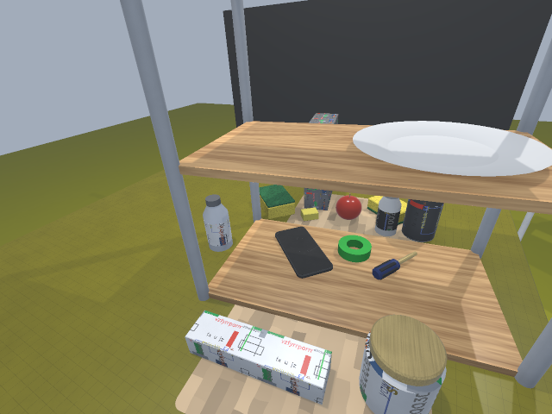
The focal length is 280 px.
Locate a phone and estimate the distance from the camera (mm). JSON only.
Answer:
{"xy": [303, 252], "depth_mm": 559}

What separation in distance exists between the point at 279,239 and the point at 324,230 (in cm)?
11.1

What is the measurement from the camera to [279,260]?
0.555m

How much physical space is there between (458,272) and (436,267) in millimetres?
35

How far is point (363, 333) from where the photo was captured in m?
0.409

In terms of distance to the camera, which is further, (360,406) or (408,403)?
(360,406)

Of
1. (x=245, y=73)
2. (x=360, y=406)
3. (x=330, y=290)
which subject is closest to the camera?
(x=360, y=406)

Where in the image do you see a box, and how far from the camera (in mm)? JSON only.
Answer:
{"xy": [261, 354], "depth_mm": 358}

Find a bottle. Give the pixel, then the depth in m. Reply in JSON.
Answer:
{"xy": [216, 224], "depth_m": 0.571}

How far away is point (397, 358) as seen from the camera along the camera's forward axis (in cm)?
28.6

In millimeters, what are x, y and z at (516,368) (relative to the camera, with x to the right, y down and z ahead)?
(305, 205, 355)

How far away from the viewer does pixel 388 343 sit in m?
0.301

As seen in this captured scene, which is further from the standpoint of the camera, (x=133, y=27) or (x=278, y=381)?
(x=278, y=381)

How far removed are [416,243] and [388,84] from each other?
67.5 cm

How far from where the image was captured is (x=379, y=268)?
0.490 m

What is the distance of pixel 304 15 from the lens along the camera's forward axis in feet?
3.370

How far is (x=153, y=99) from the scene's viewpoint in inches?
12.68

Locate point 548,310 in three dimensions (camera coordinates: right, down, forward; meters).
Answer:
(1.155, 0.438, 1.187)

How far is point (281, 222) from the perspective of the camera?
0.670 m

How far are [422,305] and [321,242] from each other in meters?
0.219
